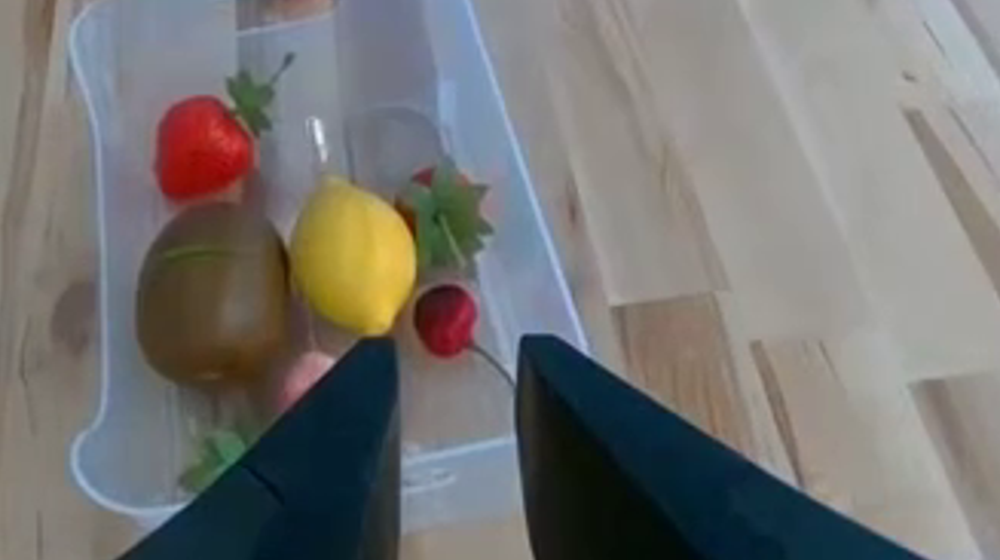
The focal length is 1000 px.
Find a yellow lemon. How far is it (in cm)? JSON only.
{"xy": [356, 252], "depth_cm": 34.1}
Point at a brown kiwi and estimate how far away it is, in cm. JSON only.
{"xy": [206, 292], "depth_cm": 33.3}
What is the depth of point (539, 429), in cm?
9.4
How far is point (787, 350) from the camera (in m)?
0.348
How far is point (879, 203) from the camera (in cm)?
37.7
